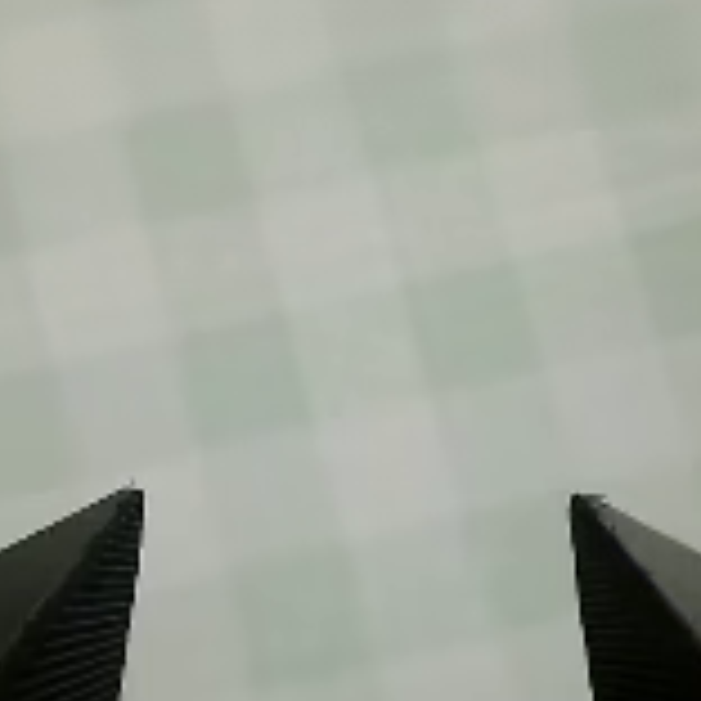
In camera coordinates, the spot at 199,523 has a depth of 34 cm.
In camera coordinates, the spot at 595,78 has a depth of 38 cm.
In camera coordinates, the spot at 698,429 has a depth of 35 cm.
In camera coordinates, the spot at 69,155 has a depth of 37 cm.
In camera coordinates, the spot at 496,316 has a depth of 36 cm.
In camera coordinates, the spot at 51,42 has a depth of 37 cm.
